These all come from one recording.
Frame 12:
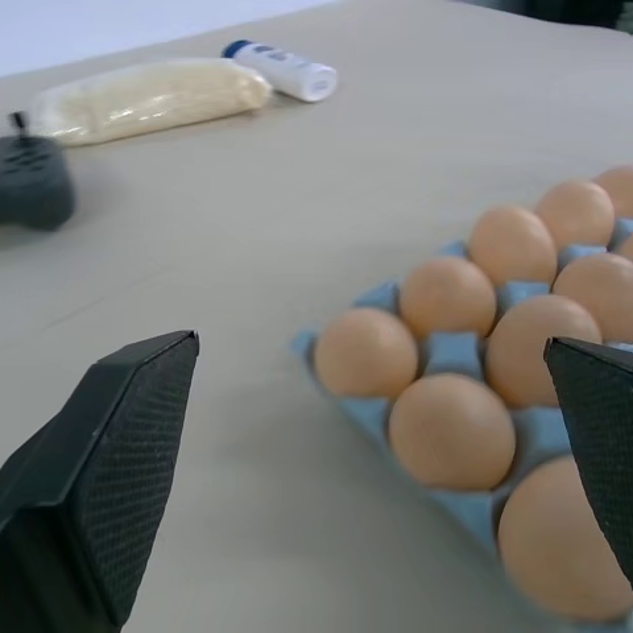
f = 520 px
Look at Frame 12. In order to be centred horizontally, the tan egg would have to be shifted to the left.
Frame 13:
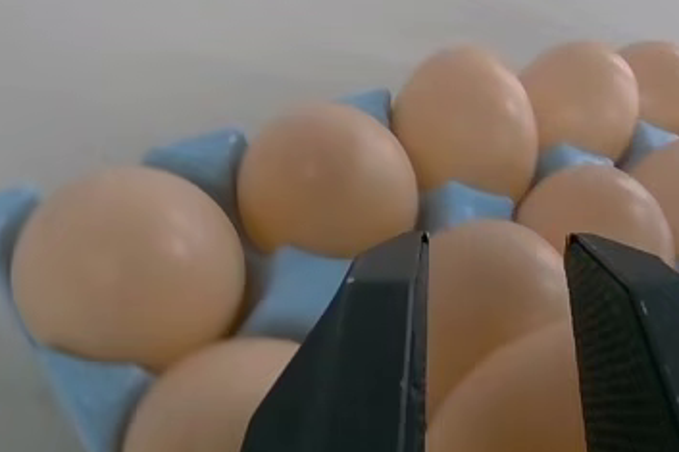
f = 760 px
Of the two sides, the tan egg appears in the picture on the left.
